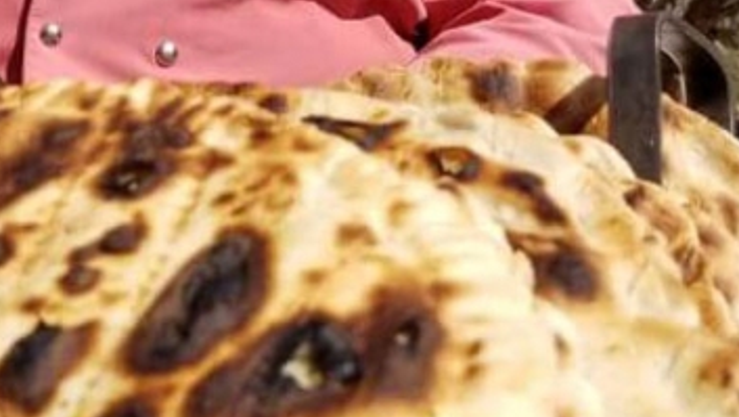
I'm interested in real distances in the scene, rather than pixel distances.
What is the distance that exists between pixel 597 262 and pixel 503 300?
0.12 m

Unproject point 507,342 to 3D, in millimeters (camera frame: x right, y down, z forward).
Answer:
(53, 52, 704)

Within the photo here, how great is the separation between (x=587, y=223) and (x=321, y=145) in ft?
0.45

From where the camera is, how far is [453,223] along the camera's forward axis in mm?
778

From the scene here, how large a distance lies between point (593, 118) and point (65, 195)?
1.20 feet

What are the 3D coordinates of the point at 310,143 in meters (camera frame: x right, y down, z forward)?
(-0.03, -0.03, 0.84)

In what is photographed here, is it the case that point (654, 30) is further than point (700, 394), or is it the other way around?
point (654, 30)

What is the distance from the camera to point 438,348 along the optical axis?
27.5 inches

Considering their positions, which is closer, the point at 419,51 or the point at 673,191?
the point at 673,191

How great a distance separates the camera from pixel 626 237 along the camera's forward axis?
0.87 m

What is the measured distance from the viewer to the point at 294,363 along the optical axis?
0.72 metres

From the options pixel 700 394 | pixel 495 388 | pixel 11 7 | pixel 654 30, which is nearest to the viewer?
pixel 495 388

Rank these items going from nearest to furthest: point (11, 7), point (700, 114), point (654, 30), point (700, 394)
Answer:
point (700, 394)
point (654, 30)
point (700, 114)
point (11, 7)

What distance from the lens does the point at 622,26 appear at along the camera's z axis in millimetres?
983

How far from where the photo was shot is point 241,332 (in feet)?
2.44

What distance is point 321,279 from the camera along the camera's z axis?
746 millimetres

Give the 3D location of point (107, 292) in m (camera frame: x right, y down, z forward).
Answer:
(-0.11, 0.04, 0.79)

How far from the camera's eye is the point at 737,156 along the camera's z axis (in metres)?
1.11

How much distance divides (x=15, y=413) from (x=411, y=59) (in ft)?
2.77

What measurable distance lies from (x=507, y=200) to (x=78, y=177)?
0.66ft

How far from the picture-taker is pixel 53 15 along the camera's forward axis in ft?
4.90

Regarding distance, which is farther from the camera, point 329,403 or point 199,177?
point 199,177

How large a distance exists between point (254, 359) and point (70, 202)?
0.56 ft
